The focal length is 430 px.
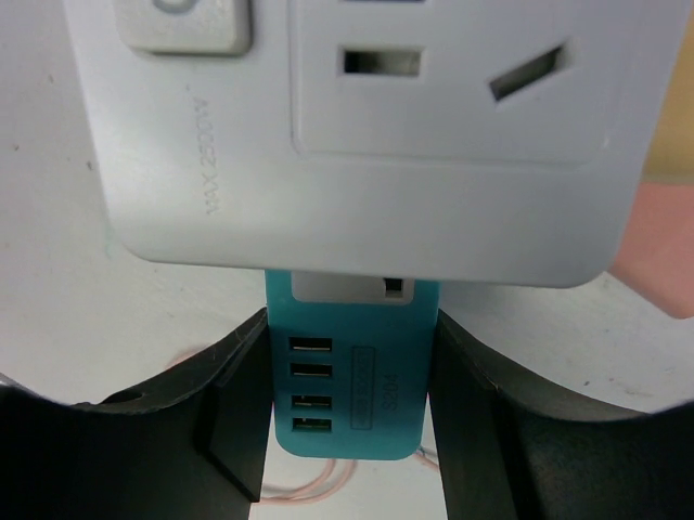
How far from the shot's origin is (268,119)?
0.214 ft

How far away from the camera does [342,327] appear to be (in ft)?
0.399

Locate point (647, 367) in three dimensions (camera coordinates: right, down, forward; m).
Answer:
(0.102, 0.035, 0.147)

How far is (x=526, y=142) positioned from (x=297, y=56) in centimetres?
3.6

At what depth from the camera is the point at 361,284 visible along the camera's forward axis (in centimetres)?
11.4

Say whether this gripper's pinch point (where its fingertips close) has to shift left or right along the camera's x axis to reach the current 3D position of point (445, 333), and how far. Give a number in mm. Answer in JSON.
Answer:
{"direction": "right", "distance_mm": 26}

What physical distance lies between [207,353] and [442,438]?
6.6 centimetres

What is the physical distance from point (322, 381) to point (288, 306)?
2.8 cm

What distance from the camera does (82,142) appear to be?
167 mm

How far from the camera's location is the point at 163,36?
59 mm

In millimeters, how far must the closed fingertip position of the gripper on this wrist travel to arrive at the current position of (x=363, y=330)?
28

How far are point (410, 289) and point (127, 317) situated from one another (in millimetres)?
158

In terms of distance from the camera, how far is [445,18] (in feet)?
0.185

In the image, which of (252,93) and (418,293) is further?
(418,293)

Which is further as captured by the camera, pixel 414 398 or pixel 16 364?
pixel 16 364

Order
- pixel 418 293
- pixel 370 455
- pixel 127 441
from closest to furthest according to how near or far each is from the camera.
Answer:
pixel 127 441 → pixel 418 293 → pixel 370 455

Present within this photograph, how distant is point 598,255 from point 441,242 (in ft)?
0.084

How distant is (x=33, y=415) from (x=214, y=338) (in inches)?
6.39

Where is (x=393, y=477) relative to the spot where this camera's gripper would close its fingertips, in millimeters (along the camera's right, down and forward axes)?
(20, 85, 58)

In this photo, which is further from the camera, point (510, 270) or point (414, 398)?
point (414, 398)

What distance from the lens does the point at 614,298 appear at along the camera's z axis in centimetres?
13.9

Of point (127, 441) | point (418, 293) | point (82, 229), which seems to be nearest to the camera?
point (127, 441)

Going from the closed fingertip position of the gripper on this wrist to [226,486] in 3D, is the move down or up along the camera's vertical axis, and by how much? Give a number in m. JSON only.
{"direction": "down", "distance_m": 0.028}

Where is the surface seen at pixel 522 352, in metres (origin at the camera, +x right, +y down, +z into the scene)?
(0.062, 0.032, 0.158)

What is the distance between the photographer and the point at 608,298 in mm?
140

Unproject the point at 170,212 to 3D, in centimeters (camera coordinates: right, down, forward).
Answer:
(-3.2, -0.9, 7.3)

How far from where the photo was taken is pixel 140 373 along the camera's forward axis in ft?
0.734
